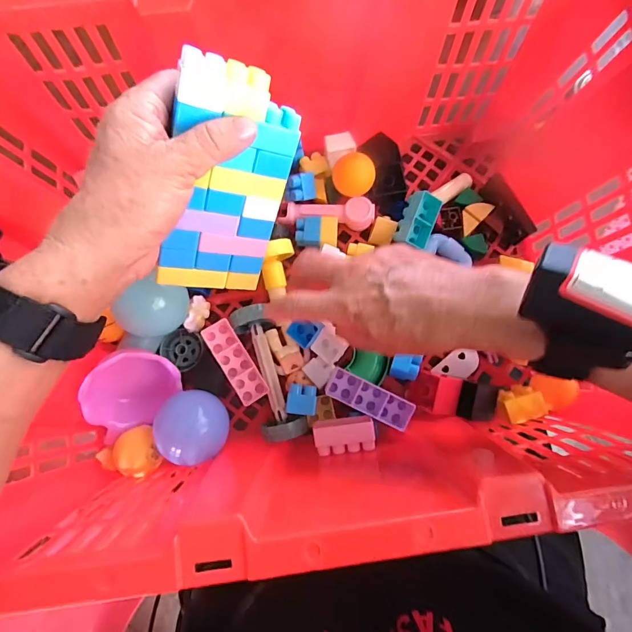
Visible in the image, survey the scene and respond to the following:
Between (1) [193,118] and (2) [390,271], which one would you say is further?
(2) [390,271]

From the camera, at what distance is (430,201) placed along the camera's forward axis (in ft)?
1.20

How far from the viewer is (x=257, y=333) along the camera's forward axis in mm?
350

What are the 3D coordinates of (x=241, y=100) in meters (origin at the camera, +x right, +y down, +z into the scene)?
(-0.041, -0.118, 0.222)

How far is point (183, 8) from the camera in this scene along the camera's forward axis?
254 millimetres

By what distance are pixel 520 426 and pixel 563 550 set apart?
17.6cm

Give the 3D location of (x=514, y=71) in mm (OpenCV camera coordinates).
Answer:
(171, -211, 349)

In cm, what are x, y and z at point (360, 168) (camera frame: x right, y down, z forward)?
(3.8, -12.7, 34.9)

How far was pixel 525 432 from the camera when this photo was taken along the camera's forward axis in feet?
1.03

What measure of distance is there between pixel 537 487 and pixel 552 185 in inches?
10.16

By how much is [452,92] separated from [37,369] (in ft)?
1.24

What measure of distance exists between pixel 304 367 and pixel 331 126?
0.713 feet

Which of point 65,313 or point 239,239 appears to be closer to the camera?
point 65,313

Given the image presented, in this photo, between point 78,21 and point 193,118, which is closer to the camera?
point 193,118

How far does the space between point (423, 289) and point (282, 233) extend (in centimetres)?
17.0

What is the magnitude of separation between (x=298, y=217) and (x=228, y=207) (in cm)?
11.9

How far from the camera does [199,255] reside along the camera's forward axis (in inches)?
10.82

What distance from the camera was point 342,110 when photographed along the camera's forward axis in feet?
1.16

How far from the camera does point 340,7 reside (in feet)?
0.90

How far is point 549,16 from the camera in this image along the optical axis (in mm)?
309

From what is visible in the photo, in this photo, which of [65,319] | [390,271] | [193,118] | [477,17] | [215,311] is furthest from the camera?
[215,311]

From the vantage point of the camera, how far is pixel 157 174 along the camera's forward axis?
19.9 centimetres

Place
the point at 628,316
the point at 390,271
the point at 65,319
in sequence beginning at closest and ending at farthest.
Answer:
the point at 628,316
the point at 65,319
the point at 390,271
